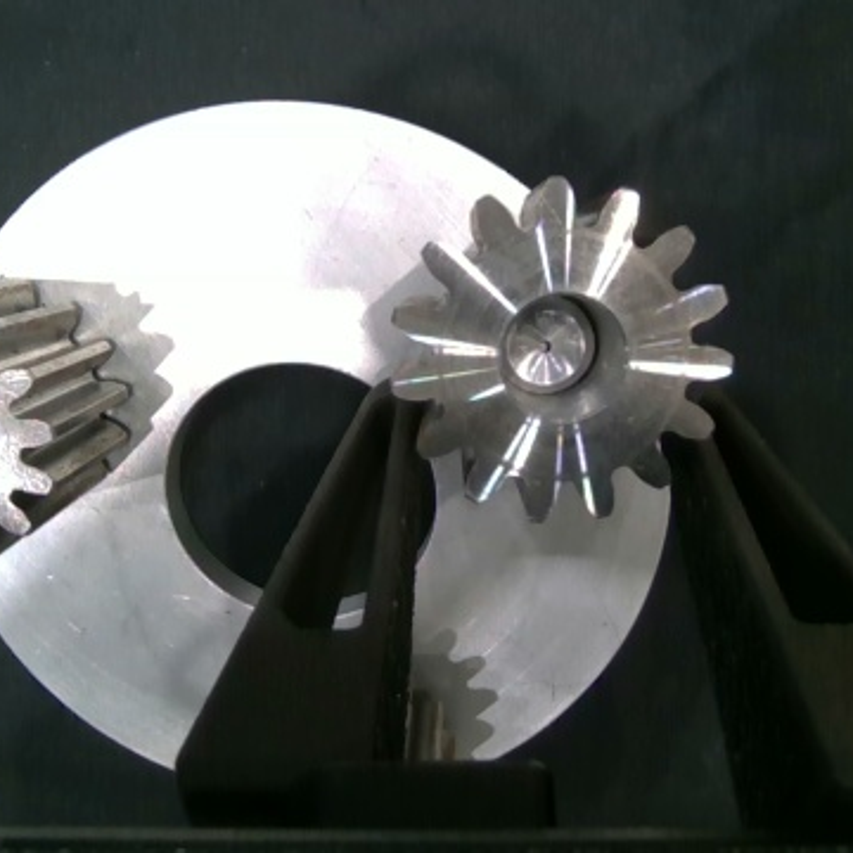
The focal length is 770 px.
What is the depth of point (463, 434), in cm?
9.9
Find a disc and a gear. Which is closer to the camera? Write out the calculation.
Disc: at (254, 212), depth ~ 12.5 cm
Gear: at (555, 366), depth ~ 9.6 cm
Depths: 9.6 < 12.5
Closer: gear
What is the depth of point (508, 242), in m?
0.094
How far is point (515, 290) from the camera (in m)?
0.093
